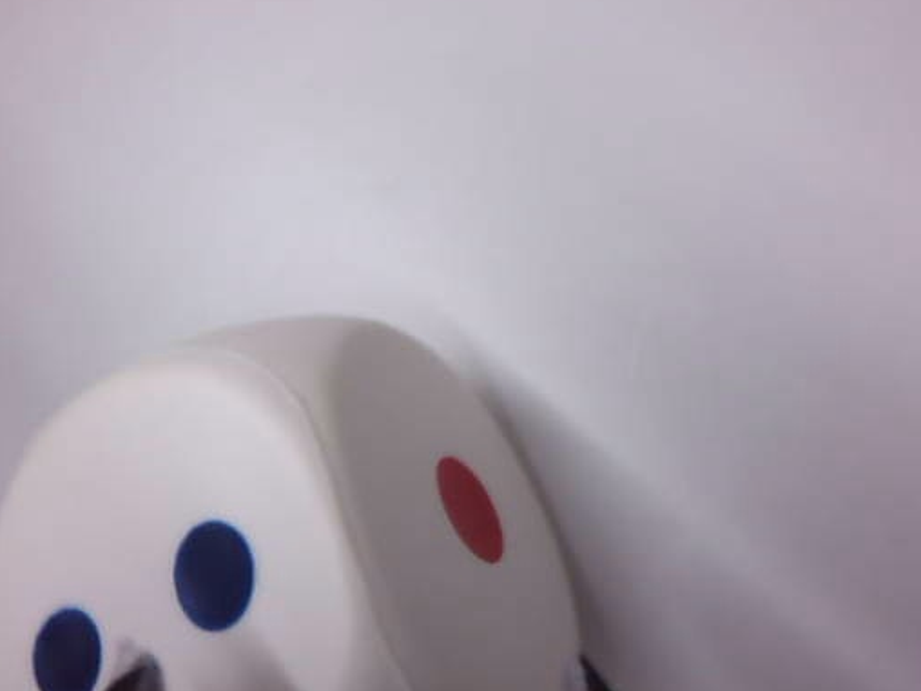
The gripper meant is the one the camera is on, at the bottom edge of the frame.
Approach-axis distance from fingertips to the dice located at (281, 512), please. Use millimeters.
27
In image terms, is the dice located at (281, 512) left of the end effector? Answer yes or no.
Yes
